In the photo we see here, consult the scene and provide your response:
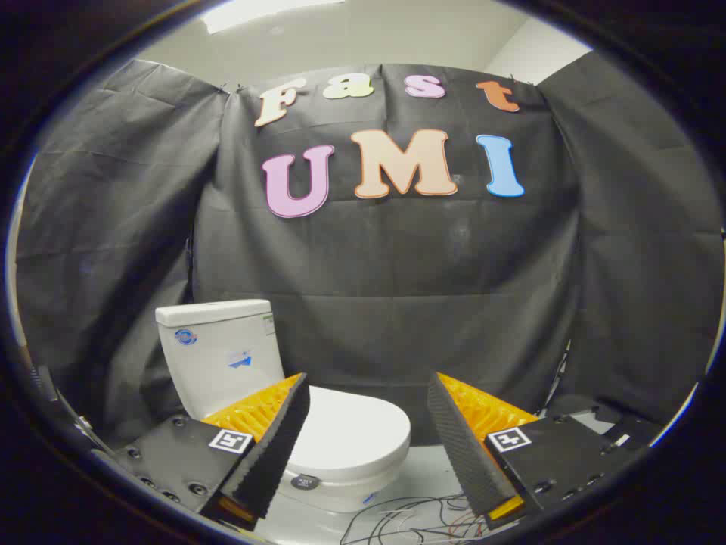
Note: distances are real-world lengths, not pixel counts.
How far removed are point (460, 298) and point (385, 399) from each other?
19.99 inches

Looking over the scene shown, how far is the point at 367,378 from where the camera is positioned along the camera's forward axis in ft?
2.684

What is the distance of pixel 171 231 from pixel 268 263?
0.452 m

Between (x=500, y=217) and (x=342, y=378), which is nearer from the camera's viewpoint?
(x=500, y=217)

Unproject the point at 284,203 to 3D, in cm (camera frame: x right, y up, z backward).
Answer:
(-28.6, 29.0, -84.1)

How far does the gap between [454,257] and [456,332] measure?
0.952ft

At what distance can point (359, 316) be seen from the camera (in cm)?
81.3

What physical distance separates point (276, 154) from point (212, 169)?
33.4cm

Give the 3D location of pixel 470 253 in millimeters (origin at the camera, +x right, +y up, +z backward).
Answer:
(352, 73, -758)

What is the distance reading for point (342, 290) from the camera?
82.0 centimetres

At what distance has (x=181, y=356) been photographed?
0.427 m

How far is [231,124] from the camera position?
835mm

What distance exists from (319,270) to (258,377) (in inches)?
17.56

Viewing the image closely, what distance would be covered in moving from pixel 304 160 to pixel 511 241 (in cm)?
80.9

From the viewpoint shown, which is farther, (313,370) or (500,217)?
(313,370)

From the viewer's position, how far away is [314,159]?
2.623 feet

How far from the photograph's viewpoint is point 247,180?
864mm

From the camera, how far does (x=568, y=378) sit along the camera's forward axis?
64.7cm

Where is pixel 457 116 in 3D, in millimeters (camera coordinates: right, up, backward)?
(353, 701, -721)

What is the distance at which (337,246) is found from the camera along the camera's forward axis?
818 millimetres
